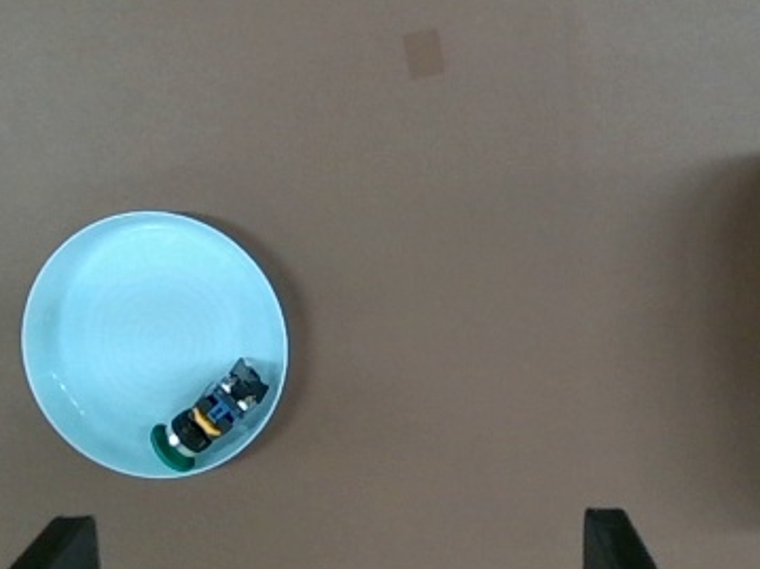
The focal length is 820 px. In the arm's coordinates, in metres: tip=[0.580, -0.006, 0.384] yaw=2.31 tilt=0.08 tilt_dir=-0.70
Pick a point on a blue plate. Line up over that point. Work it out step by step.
Blue plate: at (145, 307)
Where the gripper would land: (428, 251)
Offset right in the picture ~ -0.199 m
Offset up in the picture ~ -0.038 m
Picture right, in the arm's axes = (cos(yaw), sin(yaw)) = (cos(2.31), sin(2.31)) = (-0.674, 0.739)
Picture up, in the arm's axes = (-sin(yaw), cos(yaw)) = (-0.739, -0.674)
Move = offset right * picture right + offset up * picture up = -0.199 * (-0.674, 0.739) + (-0.038) * (-0.739, -0.674) = (0.162, -0.121) m
New position = tip + move = (0.580, -0.006) + (0.162, -0.121) = (0.742, -0.127) m
Length of the move = sqrt(0.162**2 + (-0.121)**2) = 0.202 m
Lined up already (within 0.02 m)? 0.202 >= 0.02, so no
